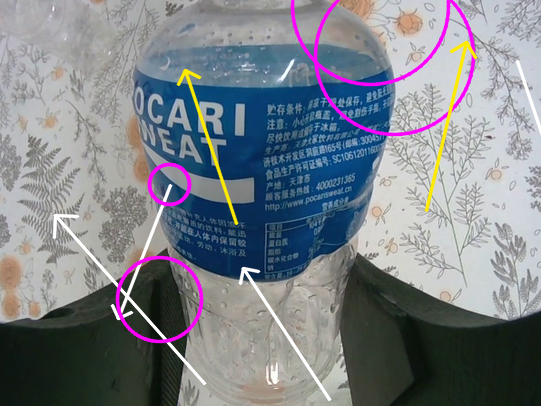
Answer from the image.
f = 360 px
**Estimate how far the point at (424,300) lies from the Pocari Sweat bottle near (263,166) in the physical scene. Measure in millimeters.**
52 millimeters

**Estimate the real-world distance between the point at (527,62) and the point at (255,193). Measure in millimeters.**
316 millimeters

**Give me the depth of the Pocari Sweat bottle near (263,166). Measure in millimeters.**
68 millimeters

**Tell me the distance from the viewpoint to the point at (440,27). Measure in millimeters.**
301 millimeters

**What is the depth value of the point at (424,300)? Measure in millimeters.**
86 millimeters

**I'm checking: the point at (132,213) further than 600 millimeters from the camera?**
No

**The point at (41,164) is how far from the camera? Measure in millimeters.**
414 millimeters

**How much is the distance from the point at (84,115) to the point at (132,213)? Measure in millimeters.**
130 millimeters

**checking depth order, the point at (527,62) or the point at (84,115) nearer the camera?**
The point at (527,62)

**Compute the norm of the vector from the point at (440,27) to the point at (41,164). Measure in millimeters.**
445 millimeters

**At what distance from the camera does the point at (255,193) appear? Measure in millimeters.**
70 millimeters

